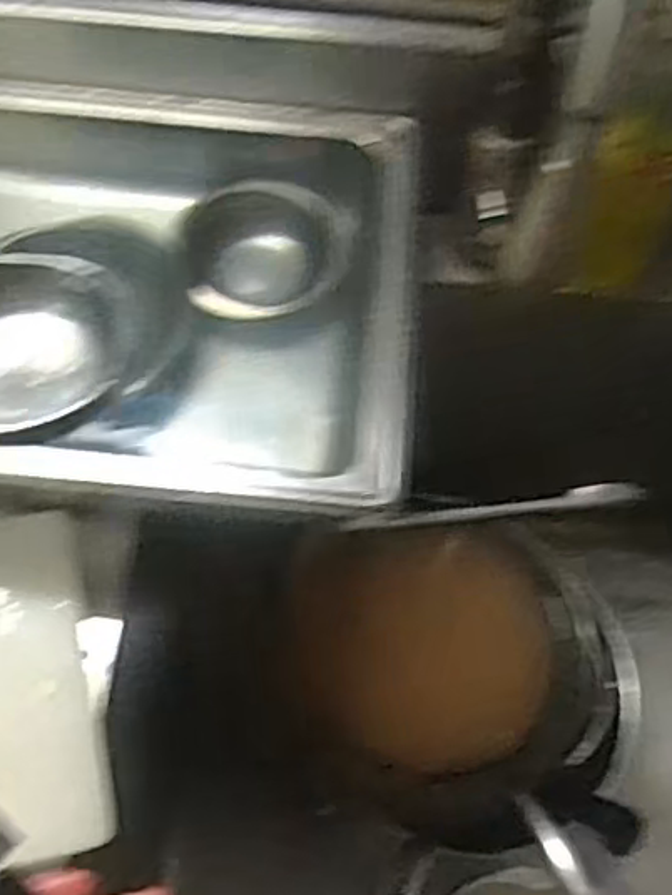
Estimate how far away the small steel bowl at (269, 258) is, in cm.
78.9
